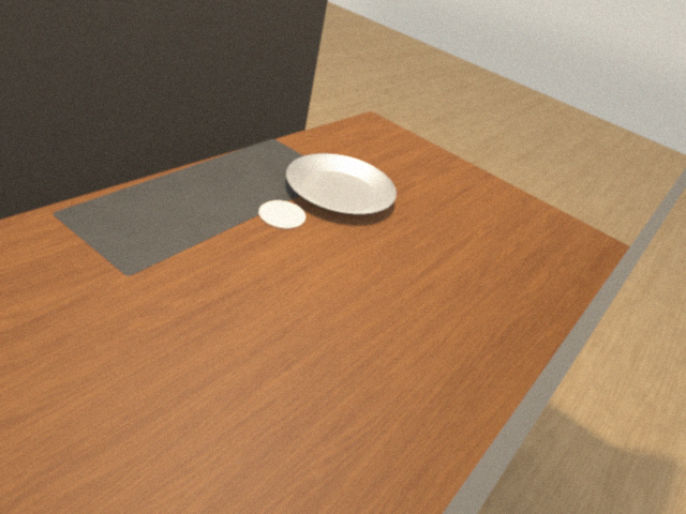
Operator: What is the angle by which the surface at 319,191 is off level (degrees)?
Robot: 0°
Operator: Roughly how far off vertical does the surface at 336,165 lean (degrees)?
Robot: 64°
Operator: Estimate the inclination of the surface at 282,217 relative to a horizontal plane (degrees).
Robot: 0°
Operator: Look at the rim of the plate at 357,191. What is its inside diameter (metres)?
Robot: 0.25 metres
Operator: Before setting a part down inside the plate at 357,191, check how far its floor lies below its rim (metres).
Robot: 0.02 metres
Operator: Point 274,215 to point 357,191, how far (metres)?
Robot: 0.23 metres
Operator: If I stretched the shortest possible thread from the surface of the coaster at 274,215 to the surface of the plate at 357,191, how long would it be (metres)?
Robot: 0.02 metres
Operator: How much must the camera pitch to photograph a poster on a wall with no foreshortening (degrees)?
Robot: 37°
